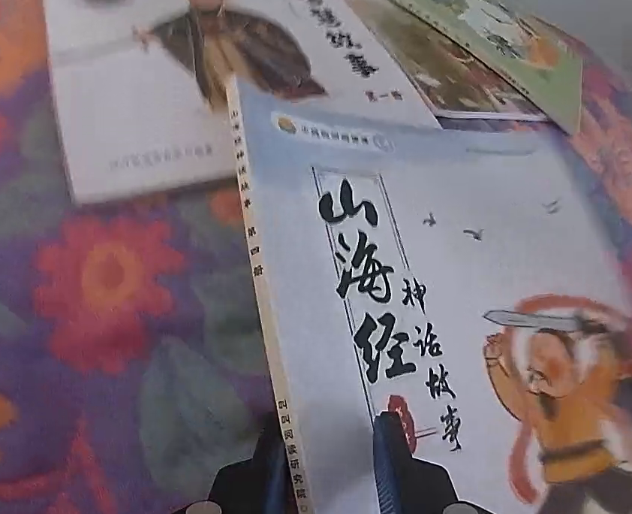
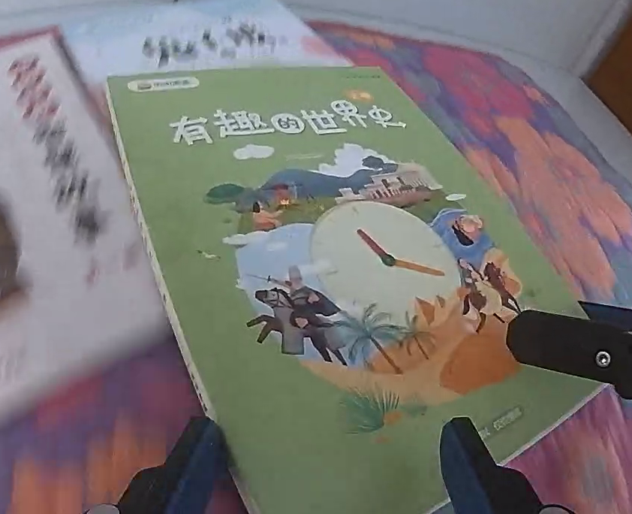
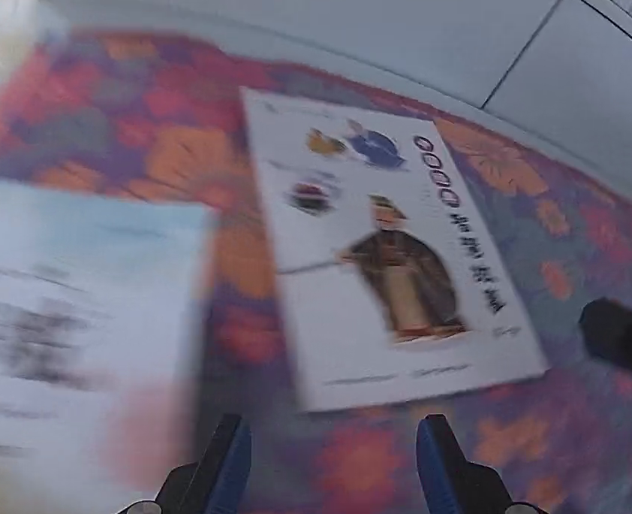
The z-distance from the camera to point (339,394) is 20.9 centimeters.
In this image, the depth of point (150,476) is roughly 11.0 centimeters.
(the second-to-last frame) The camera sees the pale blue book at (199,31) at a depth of 27.5 centimeters.
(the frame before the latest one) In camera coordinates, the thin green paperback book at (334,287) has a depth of 16.3 centimeters.
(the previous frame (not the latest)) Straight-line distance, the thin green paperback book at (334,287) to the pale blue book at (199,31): 21.4 centimeters.
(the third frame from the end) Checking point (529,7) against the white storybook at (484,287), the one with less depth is the white storybook at (484,287).
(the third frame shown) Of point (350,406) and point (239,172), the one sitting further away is point (239,172).
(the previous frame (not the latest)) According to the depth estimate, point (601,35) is 47.5 centimeters from the camera.
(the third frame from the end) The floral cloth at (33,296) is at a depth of 11.2 centimeters.
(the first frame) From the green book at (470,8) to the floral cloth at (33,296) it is 35.2 centimeters.
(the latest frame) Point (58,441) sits 10.6 centimeters from the camera.
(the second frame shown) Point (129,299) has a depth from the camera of 14.6 centimeters.
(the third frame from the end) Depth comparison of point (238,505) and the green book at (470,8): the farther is the green book at (470,8).
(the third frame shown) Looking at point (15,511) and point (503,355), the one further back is point (503,355).
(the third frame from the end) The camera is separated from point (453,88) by 24.4 centimeters.
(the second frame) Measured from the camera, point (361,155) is 21.5 centimeters away.
